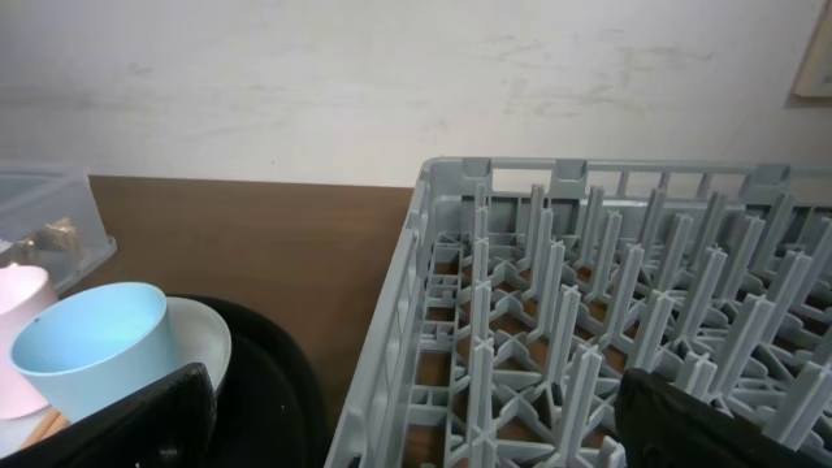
In this photo, is the gripper on the left or the right side of the pink cup at 27,293? right
Gripper fingertips to the blue cup at 91,371, straight line: at most 100 millimetres? no
Which vertical direction in the frame gets the pink cup at 27,293 over to the blue cup at 91,371? down
